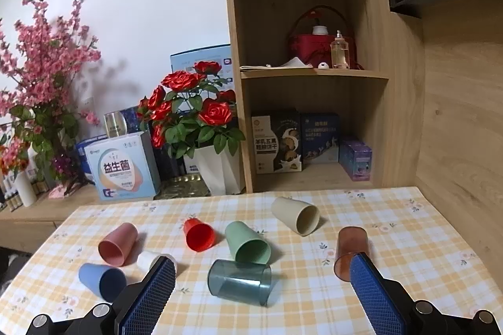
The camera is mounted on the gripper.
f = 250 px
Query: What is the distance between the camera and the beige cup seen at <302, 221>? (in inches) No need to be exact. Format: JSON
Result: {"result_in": 22}
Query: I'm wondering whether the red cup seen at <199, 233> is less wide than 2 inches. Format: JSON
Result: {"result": false}
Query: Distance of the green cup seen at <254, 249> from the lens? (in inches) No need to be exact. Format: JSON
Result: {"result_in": 19}
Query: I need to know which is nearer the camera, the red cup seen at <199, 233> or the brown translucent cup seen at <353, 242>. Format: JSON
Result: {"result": "brown translucent cup"}
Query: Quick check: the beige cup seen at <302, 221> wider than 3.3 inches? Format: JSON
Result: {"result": false}
